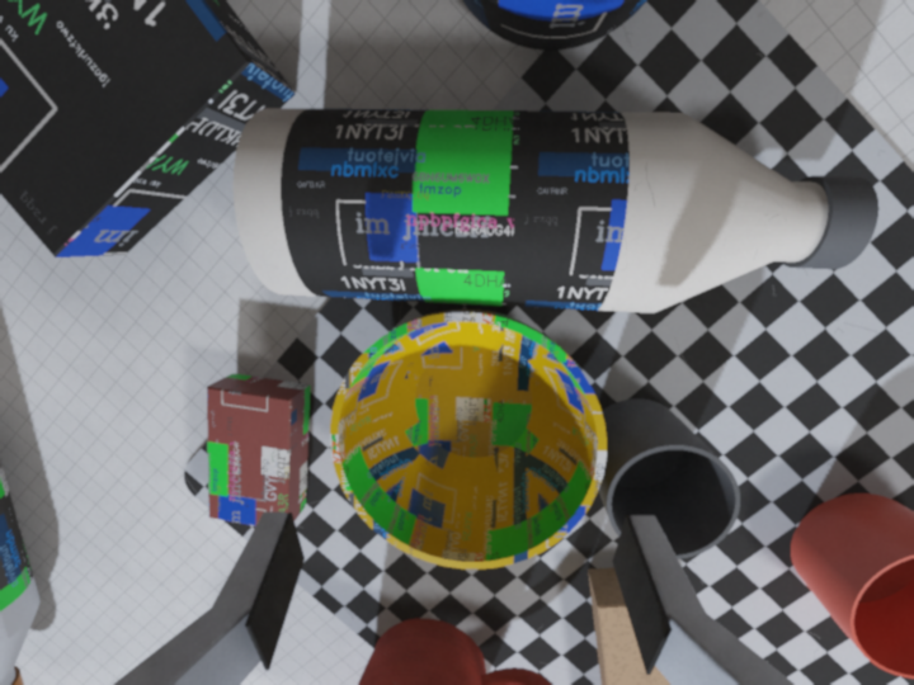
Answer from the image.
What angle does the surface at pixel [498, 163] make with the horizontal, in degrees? 21
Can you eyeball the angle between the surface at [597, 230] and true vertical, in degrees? 80
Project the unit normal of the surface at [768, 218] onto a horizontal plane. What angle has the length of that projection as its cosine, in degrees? 63
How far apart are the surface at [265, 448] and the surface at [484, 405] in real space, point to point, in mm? 101
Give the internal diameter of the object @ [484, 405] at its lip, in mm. 94
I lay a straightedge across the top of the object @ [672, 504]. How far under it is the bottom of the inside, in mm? 46
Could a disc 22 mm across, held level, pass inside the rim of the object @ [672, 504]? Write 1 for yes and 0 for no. 1
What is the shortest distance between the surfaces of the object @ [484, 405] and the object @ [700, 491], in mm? 4
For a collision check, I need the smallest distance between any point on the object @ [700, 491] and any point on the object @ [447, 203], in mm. 45
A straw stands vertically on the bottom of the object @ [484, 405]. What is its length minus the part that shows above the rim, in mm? 47
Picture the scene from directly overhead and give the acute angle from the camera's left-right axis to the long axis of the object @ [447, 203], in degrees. 2
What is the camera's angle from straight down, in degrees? 14
